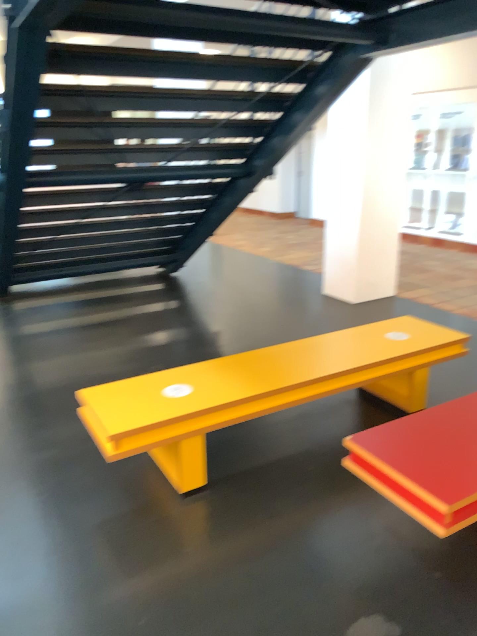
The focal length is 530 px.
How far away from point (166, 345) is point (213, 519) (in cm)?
222

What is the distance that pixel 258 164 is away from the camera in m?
4.68

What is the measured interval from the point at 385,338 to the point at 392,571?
1.53 m

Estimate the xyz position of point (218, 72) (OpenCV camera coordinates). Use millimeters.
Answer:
(-125, -1590, 3498)

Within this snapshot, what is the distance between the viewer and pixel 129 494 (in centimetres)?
250

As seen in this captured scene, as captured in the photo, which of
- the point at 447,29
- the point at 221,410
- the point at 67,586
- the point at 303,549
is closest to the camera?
the point at 67,586

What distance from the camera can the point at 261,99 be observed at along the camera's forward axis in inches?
153

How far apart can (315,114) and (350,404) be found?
6.92 ft

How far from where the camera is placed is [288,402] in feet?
8.49

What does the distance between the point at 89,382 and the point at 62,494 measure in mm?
1246

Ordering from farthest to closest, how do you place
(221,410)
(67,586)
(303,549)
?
(221,410) → (303,549) → (67,586)

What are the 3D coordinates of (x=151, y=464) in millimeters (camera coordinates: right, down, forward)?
(-446, 798, 2730)

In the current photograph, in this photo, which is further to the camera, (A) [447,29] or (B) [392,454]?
(A) [447,29]

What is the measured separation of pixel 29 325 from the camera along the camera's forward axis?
16.0 feet

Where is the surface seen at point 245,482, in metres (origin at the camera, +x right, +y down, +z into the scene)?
(0.04, 0.85, 2.60)

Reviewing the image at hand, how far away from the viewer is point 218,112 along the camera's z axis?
12.8ft

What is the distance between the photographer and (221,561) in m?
2.09

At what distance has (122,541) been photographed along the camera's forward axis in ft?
7.21

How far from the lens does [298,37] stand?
117 inches

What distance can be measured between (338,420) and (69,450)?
155 centimetres

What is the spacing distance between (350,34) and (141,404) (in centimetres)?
238

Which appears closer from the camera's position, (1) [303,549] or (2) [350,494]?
(1) [303,549]

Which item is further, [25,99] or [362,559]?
[25,99]
